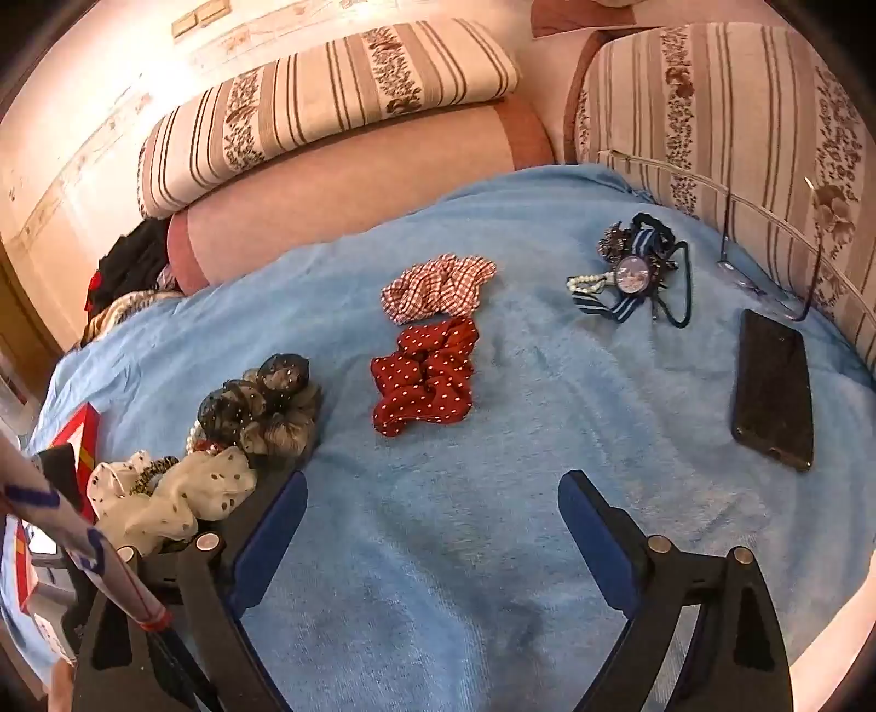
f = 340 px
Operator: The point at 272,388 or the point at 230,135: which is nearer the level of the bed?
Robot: point at 272,388
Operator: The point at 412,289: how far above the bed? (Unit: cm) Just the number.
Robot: 3.4
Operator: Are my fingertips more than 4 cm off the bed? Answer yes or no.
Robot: yes
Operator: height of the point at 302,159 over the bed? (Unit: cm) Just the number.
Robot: 13.8
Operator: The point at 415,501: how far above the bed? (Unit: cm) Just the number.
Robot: 0.0
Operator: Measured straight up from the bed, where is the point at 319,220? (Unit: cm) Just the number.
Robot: 2.0
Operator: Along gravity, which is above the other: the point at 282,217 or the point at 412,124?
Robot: point at 412,124
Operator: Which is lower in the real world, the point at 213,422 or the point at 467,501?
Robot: point at 467,501
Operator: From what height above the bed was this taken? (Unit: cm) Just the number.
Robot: 17.4
